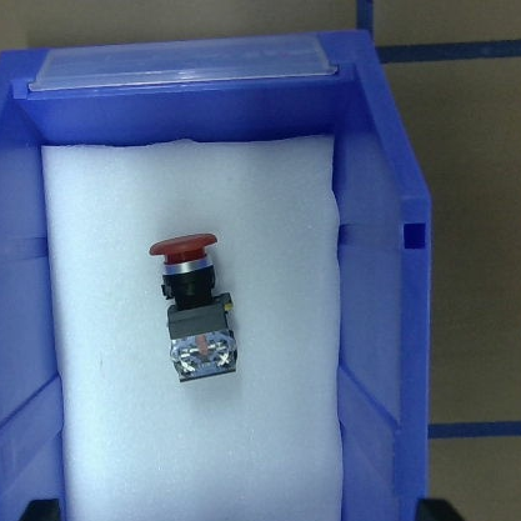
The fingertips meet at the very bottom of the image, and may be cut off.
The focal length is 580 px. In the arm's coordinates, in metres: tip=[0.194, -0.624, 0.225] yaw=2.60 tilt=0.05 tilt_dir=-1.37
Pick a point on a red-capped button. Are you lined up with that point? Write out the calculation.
Red-capped button: at (195, 316)
Where the gripper would land: (231, 372)
Error right in the image ≈ -0.019 m
Error up in the image ≈ 0.038 m
Image right, in the arm's axes = (cos(yaw), sin(yaw)) = (cos(2.60), sin(2.60)) = (-0.857, 0.516)
Image up, in the arm's axes = (-sin(yaw), cos(yaw)) = (-0.516, -0.857)
Move = error right * image right + error up * image up = -0.019 * (-0.857, 0.516) + 0.038 * (-0.516, -0.857) = (-0.003, -0.042) m
Goal = tip + move = (0.194, -0.624) + (-0.003, -0.042) = (0.191, -0.666) m
Distance to move = sqrt((-0.003)^2 + (-0.042)^2) = 0.042 m
Lined up (within 0.02 m)? 0.042 >= 0.02, so no
